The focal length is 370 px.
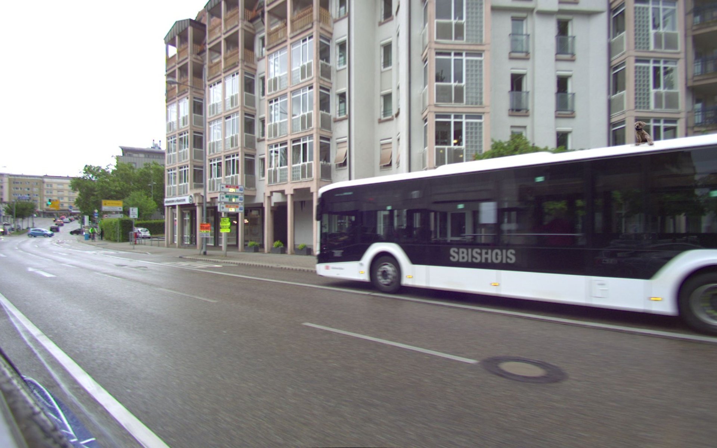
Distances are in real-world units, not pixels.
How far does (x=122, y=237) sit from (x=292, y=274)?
1436 inches

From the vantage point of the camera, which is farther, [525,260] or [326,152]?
[326,152]

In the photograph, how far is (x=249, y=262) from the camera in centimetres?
1987

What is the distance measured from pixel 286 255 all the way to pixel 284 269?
6.50 m

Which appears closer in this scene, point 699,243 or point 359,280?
point 699,243

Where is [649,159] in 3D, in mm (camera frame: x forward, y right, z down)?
(5841, 4653, -962)

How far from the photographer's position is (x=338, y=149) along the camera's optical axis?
21.1 metres

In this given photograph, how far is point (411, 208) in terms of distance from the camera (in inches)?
459

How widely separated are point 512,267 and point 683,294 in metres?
2.47

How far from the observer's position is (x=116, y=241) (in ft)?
147

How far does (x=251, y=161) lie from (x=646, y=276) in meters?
26.3

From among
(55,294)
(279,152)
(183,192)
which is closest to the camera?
(55,294)

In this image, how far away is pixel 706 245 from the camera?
212 inches

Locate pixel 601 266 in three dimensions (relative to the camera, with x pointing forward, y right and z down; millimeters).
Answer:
(6202, 4131, 697)

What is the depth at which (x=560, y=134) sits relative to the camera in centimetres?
2058

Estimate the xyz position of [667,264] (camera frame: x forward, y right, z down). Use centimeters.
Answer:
(575, 486, 63)

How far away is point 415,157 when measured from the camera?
58.3 feet

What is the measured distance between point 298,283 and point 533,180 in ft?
23.9

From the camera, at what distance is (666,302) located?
566cm

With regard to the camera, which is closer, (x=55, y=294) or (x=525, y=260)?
(x=525, y=260)

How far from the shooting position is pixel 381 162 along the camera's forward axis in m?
21.2

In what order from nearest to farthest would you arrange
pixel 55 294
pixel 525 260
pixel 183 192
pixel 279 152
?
pixel 525 260 < pixel 55 294 < pixel 279 152 < pixel 183 192

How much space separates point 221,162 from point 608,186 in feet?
80.0
